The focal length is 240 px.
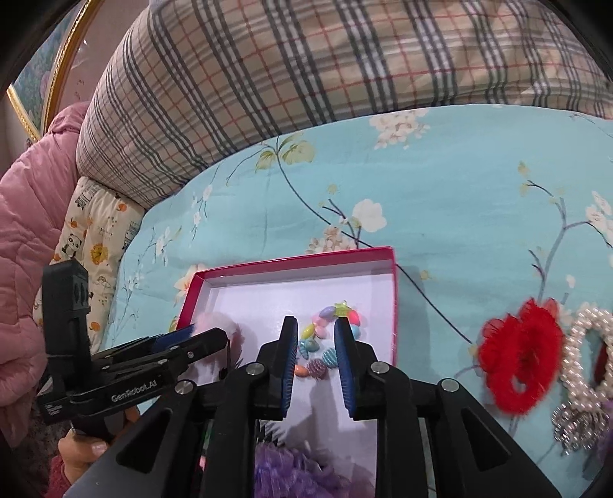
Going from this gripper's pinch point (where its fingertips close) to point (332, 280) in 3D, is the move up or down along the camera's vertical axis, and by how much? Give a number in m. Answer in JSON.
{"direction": "up", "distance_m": 0.022}

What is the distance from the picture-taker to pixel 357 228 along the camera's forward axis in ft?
0.64

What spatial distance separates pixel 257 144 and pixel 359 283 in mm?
237

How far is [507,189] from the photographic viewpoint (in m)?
0.13

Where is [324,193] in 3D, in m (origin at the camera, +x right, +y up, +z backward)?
(0.013, 0.066, -0.218)

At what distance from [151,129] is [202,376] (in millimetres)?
384

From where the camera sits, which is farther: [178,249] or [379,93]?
[178,249]

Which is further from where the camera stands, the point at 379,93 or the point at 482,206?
the point at 379,93

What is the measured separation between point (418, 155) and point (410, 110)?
75mm

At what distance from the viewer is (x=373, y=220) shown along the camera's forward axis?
19.0cm

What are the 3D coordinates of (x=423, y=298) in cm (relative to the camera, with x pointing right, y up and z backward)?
(7.9, -2.6, -15.3)

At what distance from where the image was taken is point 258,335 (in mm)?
197

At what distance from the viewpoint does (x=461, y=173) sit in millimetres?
158

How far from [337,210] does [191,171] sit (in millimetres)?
315

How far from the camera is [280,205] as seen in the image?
0.777 feet

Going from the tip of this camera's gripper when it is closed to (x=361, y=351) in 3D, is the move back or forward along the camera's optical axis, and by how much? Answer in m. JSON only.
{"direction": "back", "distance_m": 0.038}

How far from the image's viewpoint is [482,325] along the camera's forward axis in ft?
0.39

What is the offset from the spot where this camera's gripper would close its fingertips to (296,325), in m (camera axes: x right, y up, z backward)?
(-0.008, 0.006, 0.018)

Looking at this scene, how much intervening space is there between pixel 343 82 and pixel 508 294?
0.854 feet

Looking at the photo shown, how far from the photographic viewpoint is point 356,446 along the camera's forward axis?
11.8cm

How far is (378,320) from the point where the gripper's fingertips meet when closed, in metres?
0.06

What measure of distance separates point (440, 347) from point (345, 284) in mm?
88

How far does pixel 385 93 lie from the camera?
20.9 centimetres

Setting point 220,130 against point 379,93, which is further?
point 220,130

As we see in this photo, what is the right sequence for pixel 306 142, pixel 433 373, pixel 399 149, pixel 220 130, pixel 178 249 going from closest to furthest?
pixel 433 373 < pixel 399 149 < pixel 306 142 < pixel 220 130 < pixel 178 249

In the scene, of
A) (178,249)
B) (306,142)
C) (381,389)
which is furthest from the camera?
(178,249)

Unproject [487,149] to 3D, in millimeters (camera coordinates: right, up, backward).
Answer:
(158, 101, -149)
